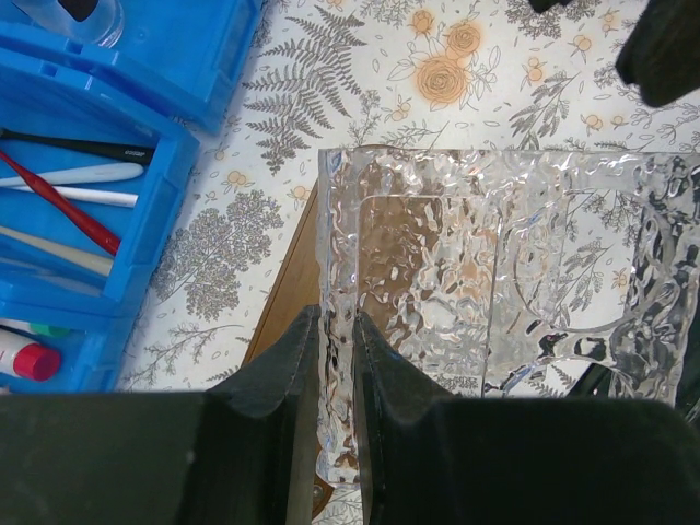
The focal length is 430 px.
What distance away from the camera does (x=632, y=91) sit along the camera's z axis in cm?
34.7

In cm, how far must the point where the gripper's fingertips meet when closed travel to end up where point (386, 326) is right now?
1.9

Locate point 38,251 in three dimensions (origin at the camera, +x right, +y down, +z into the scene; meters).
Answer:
(-0.266, -0.014, 0.373)

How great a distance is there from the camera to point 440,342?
145 mm

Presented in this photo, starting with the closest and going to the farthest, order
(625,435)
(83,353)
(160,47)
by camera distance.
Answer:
1. (625,435)
2. (83,353)
3. (160,47)

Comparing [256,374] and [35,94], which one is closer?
[256,374]

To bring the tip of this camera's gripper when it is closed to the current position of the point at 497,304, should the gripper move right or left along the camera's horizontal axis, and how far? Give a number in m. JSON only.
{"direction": "right", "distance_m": 0.054}

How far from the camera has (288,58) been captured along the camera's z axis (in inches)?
14.89

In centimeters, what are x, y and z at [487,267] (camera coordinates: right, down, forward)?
(4.8, 0.0, 14.0)

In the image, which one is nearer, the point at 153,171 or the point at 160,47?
the point at 153,171

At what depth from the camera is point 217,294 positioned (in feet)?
1.20

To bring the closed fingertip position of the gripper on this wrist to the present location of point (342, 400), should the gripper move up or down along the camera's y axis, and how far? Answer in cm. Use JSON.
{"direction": "down", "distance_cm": 2.2}

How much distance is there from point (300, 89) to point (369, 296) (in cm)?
29.4

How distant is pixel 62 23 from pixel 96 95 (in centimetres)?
13.5

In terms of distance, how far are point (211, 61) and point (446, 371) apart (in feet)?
0.97

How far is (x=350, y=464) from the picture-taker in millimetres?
135

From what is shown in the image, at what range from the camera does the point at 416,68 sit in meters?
0.37

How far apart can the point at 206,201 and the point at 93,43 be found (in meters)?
0.17

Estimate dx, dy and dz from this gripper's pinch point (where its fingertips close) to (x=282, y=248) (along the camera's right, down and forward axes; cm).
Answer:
(-4.8, -3.3, 21.4)

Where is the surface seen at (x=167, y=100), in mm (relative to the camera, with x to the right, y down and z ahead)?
(-123, -118, 302)

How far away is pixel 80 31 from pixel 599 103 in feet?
1.44

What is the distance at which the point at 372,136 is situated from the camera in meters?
0.36

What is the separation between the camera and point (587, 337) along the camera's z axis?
0.499 feet

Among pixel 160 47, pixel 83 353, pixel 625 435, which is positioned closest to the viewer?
pixel 625 435

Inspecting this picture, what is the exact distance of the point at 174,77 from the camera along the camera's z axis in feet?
1.26

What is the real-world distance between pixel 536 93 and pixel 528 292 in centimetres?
27.8

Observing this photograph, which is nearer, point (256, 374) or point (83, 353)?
point (256, 374)
